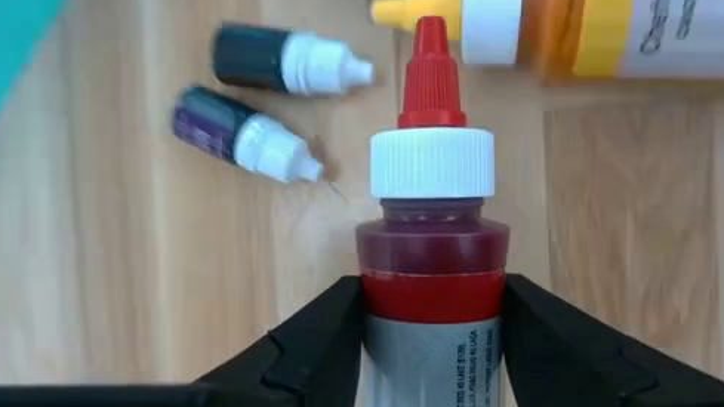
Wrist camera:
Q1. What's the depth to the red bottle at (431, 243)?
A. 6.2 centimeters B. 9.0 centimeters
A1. B

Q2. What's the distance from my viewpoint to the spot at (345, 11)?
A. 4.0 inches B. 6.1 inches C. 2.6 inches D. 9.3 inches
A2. B

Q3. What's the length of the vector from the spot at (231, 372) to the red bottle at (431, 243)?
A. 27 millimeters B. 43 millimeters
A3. B

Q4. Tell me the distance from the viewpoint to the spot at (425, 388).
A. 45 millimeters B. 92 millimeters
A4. B

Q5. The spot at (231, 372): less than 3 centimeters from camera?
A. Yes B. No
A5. B

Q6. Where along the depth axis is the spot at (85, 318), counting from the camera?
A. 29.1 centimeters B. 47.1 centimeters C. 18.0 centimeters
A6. C

